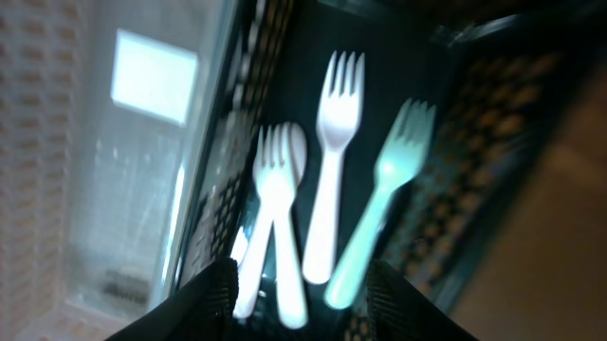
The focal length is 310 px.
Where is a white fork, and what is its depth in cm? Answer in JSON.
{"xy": [340, 107], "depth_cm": 18.7}
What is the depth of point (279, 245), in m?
0.22
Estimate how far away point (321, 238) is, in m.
0.21
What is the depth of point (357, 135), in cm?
19.5
